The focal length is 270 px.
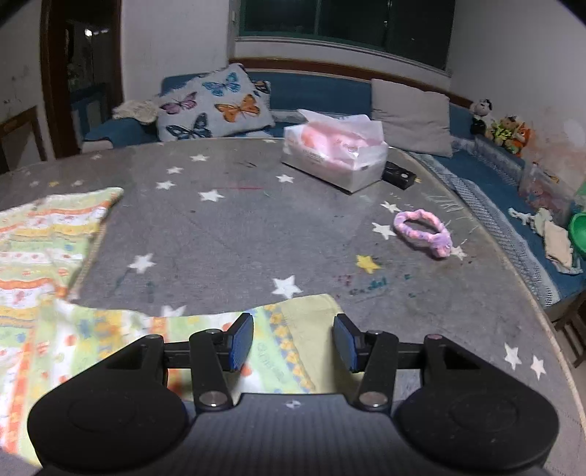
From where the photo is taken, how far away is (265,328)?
0.168 m

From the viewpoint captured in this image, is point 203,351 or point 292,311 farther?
point 292,311

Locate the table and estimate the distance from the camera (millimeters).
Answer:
(227, 227), 255 millimeters

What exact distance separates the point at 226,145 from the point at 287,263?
0.976 ft

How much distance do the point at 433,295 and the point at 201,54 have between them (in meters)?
1.938

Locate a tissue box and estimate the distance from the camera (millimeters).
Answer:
(335, 157), 308 millimeters

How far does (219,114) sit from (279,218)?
4.055 ft

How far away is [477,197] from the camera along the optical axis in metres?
1.087

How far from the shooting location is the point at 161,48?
1288 millimetres

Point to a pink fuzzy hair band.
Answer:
(423, 231)

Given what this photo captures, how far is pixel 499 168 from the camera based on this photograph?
4.401ft

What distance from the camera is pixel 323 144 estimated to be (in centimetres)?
32.1

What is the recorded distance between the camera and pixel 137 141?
45.70 inches

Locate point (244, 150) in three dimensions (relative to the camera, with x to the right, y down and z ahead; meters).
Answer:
(-0.077, -0.165, 0.411)

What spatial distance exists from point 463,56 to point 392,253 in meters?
2.695

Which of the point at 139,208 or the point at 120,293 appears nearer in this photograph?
the point at 120,293

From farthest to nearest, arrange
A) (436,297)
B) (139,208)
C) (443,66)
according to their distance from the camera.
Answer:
1. (443,66)
2. (139,208)
3. (436,297)

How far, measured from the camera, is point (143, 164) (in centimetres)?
36.4

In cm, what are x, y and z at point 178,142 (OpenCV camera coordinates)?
(-20.8, -20.1, 43.6)

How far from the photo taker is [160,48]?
4.225ft
